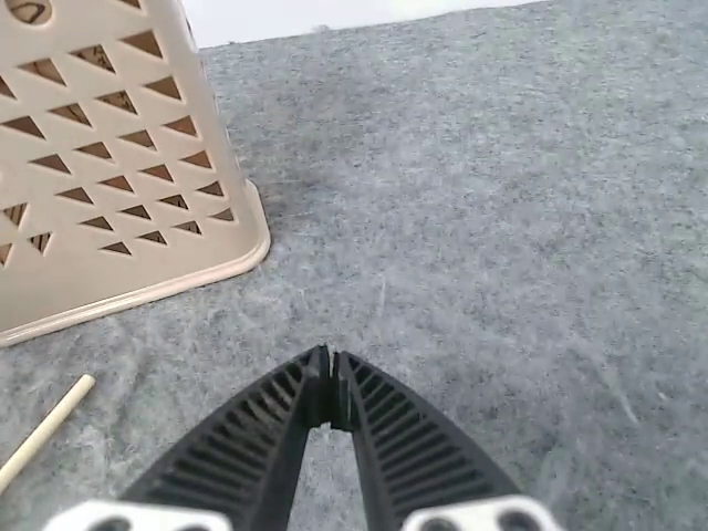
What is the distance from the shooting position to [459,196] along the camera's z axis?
0.821 feet

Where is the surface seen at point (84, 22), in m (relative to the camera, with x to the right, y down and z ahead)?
(-0.086, -0.075, 0.153)

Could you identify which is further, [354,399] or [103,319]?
[103,319]

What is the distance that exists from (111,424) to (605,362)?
19.0 cm

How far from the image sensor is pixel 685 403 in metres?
0.17

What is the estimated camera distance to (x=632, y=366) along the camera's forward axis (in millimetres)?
184

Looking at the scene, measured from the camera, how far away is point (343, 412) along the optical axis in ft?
0.38

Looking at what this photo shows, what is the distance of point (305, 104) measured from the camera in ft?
1.09

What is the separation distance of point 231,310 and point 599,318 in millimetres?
153

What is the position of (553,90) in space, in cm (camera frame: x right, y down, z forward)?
(11.5, -10.8, 30.5)

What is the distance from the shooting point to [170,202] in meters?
0.21

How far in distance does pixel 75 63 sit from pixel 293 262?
11.2cm

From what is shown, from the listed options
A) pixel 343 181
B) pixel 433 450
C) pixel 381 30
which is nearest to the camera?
pixel 433 450

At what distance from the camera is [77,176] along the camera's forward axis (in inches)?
7.43

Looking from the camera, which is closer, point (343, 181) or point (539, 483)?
point (539, 483)

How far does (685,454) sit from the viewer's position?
16.4 centimetres

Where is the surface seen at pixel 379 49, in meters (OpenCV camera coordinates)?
(0.011, -0.158, 0.362)

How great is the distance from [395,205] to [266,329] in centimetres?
8.9

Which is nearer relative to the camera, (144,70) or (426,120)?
(144,70)

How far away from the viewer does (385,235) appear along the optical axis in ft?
0.77

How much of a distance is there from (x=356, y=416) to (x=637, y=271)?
0.16 meters

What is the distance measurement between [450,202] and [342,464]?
0.437 ft

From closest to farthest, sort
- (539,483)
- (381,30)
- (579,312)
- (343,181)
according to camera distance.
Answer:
(539,483) → (579,312) → (343,181) → (381,30)
